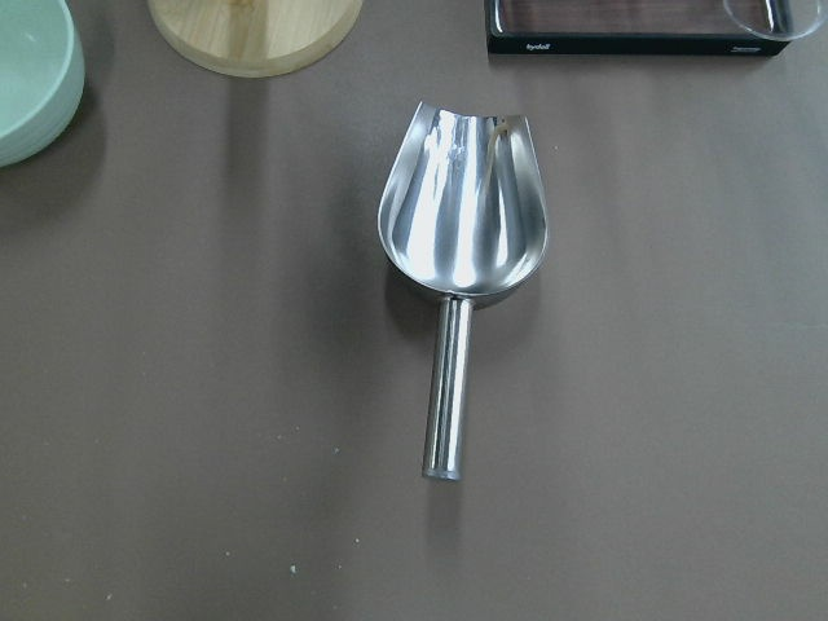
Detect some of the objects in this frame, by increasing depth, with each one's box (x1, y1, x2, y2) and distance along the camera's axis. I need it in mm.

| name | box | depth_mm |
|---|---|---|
| metal scoop | [378, 104, 547, 480] | 354 |
| light green bowl | [0, 0, 84, 167] | 382 |
| round wooden board | [149, 0, 362, 78] | 396 |
| black tray | [485, 0, 788, 56] | 403 |

